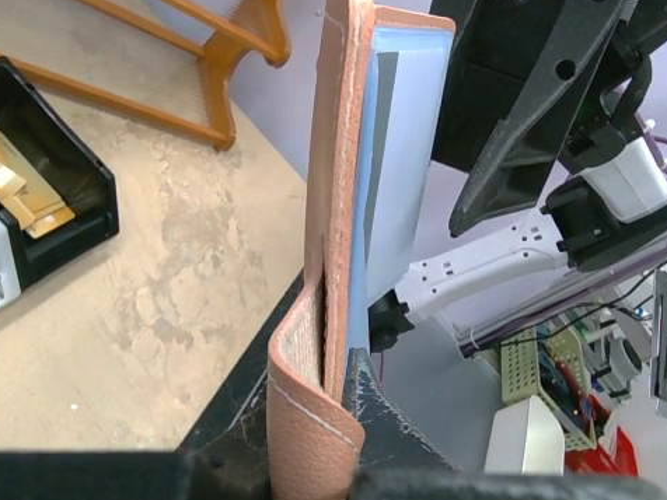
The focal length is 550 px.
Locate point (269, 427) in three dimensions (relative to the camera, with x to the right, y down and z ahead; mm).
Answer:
(-9, 26, 80)

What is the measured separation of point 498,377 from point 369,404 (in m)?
1.003

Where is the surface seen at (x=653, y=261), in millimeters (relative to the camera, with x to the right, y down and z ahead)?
(485, 16, 790)

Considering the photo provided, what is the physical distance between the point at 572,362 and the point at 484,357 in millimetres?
233

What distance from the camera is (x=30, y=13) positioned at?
669 millimetres

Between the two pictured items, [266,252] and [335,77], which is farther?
[266,252]

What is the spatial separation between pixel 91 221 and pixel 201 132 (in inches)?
10.02

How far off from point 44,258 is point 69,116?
0.223 meters

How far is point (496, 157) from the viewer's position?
0.205 metres

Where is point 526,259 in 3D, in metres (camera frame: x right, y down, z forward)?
(0.213, 0.011, 0.588)

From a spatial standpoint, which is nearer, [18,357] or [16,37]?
[18,357]

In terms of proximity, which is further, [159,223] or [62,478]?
[159,223]

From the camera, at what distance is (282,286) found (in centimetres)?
74.7

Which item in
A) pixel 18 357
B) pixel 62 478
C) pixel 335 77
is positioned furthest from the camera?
pixel 18 357

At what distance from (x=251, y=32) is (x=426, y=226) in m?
0.425

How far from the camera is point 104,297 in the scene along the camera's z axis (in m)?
0.553

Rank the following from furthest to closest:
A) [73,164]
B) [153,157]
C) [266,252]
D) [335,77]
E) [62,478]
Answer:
[266,252] > [153,157] > [73,164] > [335,77] > [62,478]

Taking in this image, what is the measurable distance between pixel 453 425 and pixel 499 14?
73.8 centimetres

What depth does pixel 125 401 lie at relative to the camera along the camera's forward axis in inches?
20.27

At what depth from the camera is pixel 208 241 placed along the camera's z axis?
2.270ft

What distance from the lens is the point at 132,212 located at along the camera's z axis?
631mm

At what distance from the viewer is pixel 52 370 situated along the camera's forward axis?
0.484m

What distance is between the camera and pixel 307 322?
95 mm
